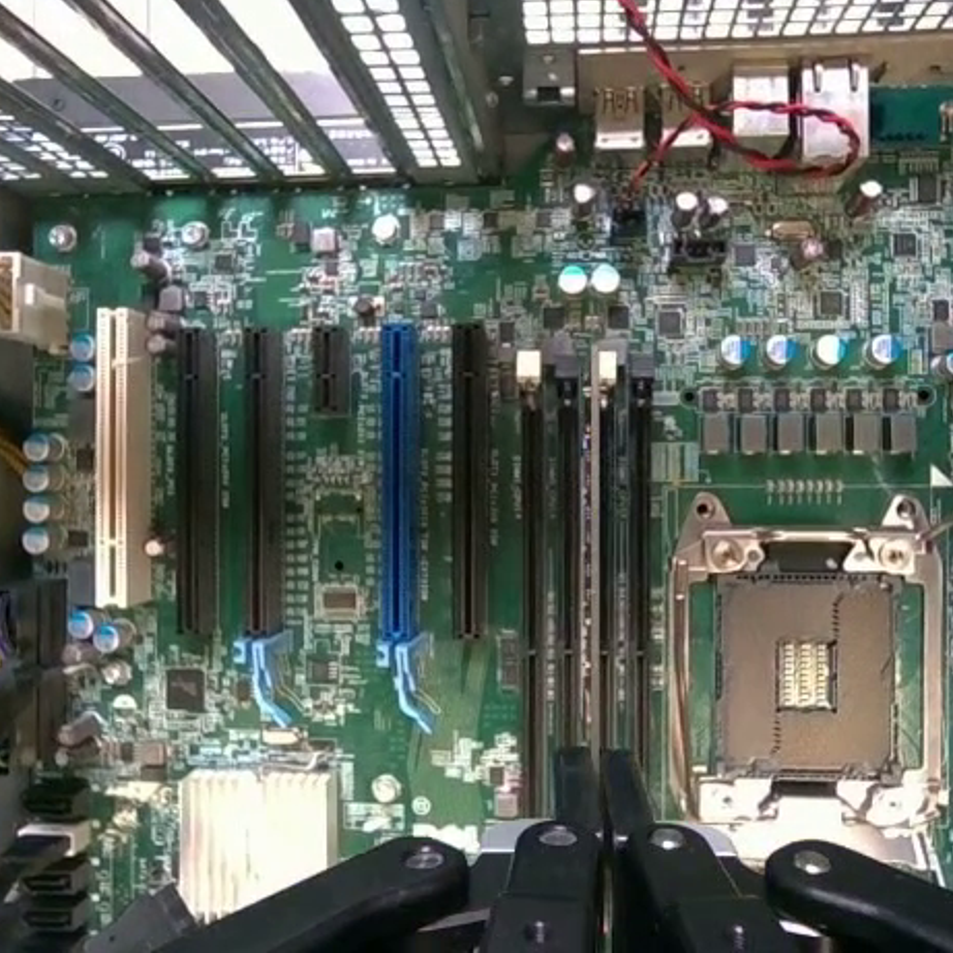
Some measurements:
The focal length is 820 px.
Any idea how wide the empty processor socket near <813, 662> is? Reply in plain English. Approximately 48 mm.
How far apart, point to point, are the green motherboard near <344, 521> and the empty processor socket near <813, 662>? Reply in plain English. It's about 143 mm.
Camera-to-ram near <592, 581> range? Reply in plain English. 233 mm from the camera.
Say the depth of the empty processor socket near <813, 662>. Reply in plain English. Maybe 232 mm.
